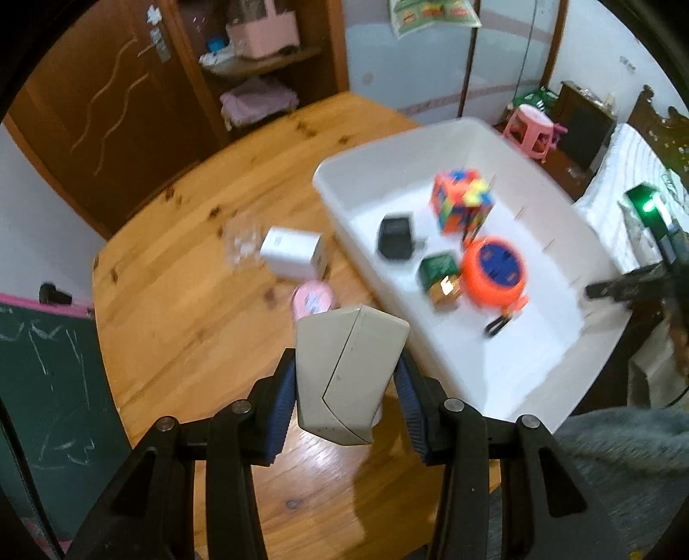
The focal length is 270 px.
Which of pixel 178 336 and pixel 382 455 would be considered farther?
pixel 178 336

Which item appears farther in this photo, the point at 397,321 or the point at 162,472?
the point at 397,321

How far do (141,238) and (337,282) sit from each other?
1.172 ft

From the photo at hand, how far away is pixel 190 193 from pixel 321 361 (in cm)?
42.5

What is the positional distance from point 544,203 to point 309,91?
933mm

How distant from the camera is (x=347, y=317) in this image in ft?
0.33

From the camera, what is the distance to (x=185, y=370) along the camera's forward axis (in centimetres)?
25.8

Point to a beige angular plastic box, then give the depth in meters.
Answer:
(349, 370), 0.096 meters

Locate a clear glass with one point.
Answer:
(240, 243)

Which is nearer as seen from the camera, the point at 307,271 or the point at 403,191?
the point at 307,271

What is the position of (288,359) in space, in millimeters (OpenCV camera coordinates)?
(-23, 29, 104)

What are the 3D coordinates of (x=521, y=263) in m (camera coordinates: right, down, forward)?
(0.191, -0.027, 0.241)

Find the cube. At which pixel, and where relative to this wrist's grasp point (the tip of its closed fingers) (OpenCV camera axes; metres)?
(463, 200), offset (0.127, -0.128, 0.122)

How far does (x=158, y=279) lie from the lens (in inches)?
12.30

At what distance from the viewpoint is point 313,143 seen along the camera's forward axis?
0.40 metres

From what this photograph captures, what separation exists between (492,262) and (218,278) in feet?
1.04

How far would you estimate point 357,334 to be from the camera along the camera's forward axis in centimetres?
9.9

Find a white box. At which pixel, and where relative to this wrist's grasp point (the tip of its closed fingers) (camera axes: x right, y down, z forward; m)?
(295,252), offset (-0.047, -0.068, 0.114)

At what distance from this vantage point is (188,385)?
25.1 centimetres

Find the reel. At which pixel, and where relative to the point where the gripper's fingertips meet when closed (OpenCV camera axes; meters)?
(495, 271), offset (0.153, -0.052, 0.109)

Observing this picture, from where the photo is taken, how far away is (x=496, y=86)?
3.547ft

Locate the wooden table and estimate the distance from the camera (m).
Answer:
[181,328], 0.280 m

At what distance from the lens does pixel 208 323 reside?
0.28m
